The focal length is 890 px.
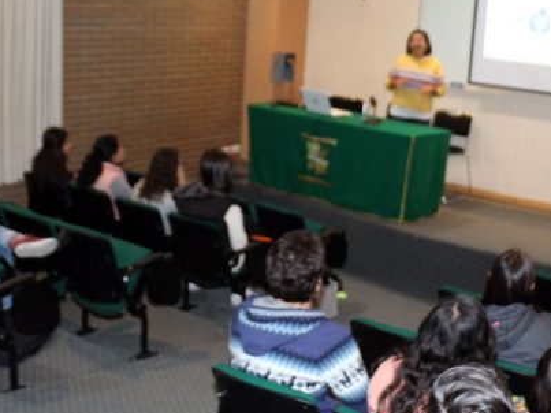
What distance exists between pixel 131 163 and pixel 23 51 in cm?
183

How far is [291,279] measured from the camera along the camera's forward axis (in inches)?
129

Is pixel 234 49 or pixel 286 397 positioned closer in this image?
pixel 286 397

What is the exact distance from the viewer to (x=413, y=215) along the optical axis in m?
7.54

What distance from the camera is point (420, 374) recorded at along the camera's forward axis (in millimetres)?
3003

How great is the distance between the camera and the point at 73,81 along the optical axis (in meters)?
9.04

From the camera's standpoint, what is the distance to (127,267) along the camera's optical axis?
17.1 ft

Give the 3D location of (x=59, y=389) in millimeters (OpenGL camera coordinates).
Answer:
(-1184, -999, -5019)

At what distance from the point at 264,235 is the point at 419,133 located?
5.53 ft

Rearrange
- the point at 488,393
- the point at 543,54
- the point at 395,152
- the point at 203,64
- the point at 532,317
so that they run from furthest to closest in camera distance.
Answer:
the point at 203,64
the point at 543,54
the point at 395,152
the point at 532,317
the point at 488,393

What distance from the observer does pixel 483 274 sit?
7.04 m

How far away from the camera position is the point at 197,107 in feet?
34.3

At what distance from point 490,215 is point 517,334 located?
4648 mm

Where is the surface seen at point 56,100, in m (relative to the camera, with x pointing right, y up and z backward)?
(-2.17, 1.06, -8.94)

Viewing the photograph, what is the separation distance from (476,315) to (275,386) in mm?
735

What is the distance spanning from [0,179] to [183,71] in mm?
2501

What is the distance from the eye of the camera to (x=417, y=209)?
7.57 m

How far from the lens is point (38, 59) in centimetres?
871

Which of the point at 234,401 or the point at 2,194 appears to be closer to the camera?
the point at 234,401

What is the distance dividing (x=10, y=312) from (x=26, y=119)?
4.21 meters

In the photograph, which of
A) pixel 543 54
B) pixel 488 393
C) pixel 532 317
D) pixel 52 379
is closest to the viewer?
pixel 488 393

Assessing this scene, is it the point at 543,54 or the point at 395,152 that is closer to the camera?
the point at 395,152

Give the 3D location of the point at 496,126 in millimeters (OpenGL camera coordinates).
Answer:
(2325, 838, -9216)
